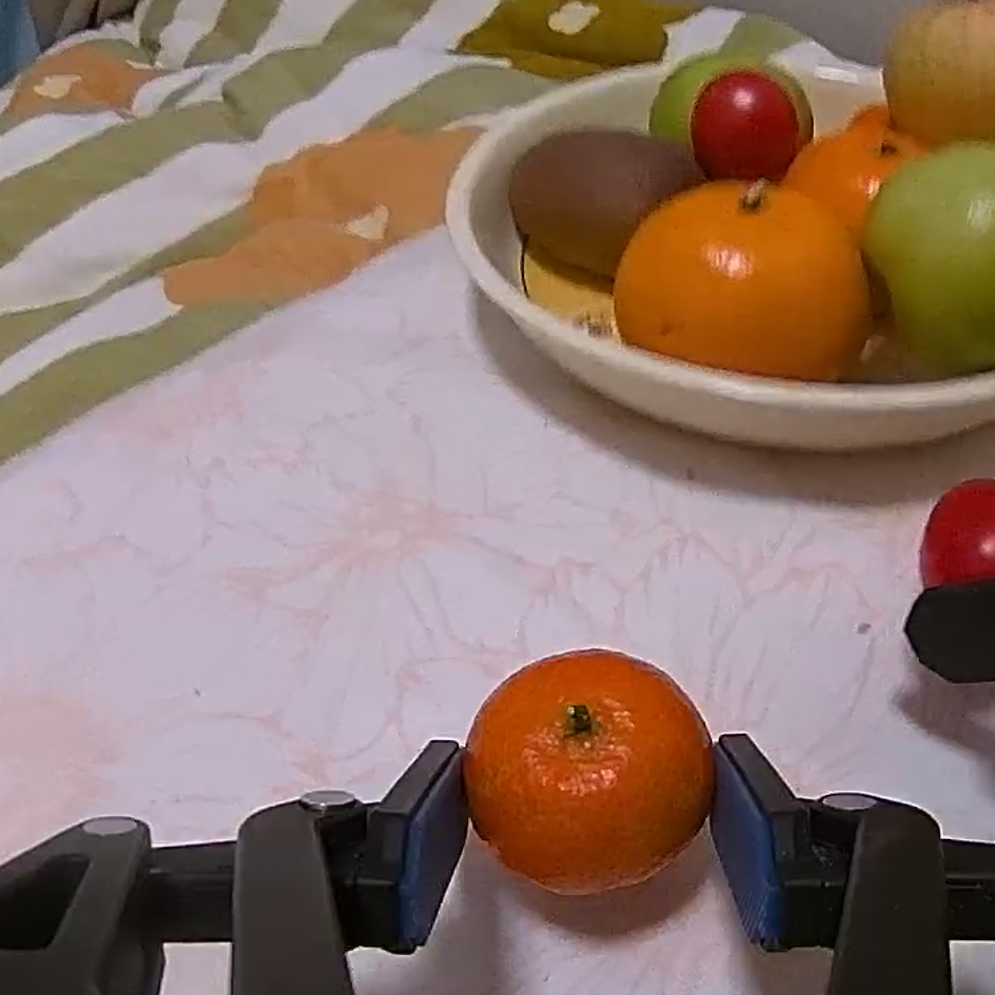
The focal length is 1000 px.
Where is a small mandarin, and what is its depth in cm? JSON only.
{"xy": [587, 770], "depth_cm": 13.4}
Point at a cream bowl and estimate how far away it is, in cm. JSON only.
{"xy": [811, 420], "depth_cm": 21.2}
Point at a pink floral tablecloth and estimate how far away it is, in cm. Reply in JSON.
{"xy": [184, 547], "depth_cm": 22.6}
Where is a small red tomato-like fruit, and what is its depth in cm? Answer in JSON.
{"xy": [991, 534], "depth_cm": 16.8}
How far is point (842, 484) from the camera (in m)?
0.233
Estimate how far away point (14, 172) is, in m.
0.648
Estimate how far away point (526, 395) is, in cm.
25.7
